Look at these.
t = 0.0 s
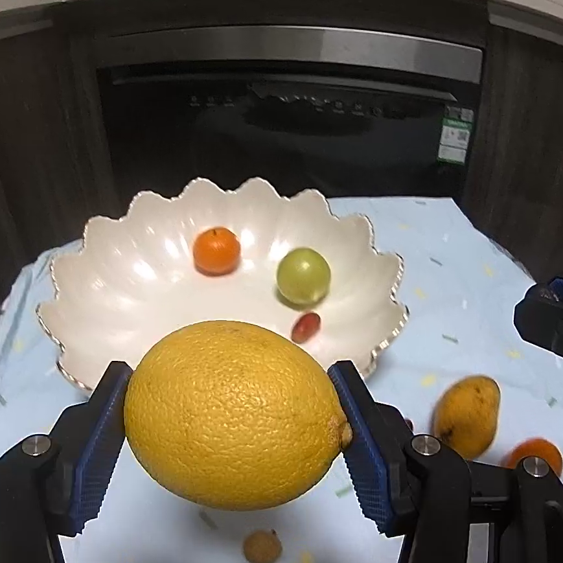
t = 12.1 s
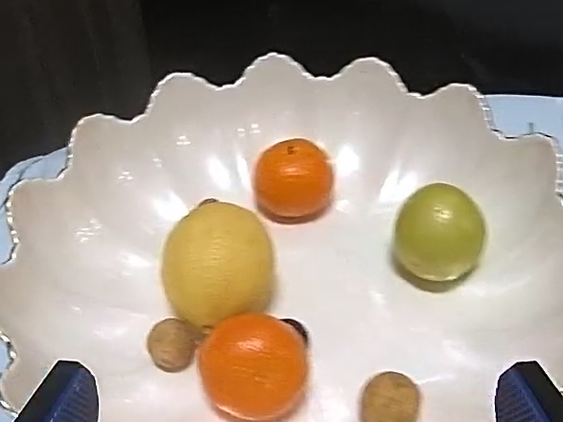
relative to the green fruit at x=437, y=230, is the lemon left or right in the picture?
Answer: Left
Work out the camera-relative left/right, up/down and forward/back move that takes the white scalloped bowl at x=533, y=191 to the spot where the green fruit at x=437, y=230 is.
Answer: 2.1 in left / 0.8 in down / 0.4 in back
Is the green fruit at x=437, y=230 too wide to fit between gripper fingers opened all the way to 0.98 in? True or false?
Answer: True
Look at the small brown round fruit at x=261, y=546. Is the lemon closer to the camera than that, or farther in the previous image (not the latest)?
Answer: Closer
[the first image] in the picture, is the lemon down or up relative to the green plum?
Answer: Down
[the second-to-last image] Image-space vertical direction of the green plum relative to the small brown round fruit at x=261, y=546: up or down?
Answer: Up
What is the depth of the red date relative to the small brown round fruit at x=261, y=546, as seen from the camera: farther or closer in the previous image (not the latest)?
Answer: Farther
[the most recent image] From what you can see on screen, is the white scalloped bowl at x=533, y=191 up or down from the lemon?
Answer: Up
